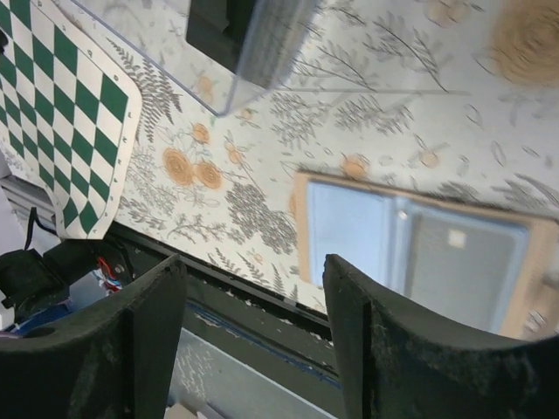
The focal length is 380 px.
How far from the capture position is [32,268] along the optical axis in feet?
1.615

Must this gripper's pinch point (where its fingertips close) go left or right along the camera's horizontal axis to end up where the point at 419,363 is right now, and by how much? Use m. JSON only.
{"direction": "right", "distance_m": 0.033}

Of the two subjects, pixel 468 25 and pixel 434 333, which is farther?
pixel 468 25

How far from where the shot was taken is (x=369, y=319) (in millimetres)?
90

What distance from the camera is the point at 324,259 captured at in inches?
12.26

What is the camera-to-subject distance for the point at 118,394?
0.075 meters

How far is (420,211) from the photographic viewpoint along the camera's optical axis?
23.6 cm

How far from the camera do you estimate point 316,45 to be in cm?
22.7

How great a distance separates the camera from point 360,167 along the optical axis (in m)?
0.252

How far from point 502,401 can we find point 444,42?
0.612 feet

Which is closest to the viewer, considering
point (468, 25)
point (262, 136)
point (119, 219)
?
point (468, 25)

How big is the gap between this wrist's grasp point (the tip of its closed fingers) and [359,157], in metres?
0.129

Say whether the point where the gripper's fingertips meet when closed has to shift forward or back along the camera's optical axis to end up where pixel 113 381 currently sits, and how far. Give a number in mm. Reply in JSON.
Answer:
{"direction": "back", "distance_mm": 76}

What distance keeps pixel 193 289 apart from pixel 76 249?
0.213m

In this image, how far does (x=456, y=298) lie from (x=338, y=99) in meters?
0.154

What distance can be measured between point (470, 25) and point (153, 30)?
226 mm

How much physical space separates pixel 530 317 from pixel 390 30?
0.620 ft

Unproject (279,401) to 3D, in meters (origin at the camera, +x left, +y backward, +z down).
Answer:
(0.001, -0.478, 0.245)

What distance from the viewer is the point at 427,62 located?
0.199m

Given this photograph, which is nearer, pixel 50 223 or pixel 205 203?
pixel 205 203

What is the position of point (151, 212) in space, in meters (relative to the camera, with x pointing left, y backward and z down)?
(0.150, -0.433, 0.004)

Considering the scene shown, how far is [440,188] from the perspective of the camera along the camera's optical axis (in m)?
0.229

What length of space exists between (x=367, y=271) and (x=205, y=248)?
18.4cm

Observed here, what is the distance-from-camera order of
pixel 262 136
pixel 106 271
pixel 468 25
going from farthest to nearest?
pixel 106 271 → pixel 262 136 → pixel 468 25

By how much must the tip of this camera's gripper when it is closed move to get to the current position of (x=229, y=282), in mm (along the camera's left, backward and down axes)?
(46, -264, 60)

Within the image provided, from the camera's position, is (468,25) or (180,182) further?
(180,182)

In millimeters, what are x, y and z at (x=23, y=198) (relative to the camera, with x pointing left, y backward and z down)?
(481, -676, -20)
